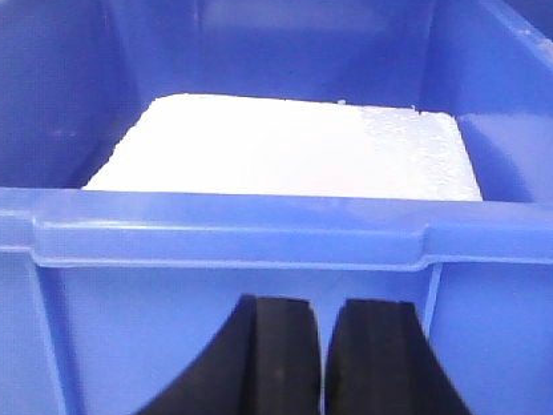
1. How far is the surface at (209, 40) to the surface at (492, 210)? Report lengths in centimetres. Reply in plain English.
47.9 centimetres or so.
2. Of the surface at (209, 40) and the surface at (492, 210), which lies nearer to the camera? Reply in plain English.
The surface at (492, 210) is the nearer one.
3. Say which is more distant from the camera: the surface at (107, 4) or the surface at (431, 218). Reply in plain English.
It would be the surface at (107, 4).
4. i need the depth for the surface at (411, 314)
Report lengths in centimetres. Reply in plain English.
It's 10.8 centimetres away.
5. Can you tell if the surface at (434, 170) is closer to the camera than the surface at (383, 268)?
nope
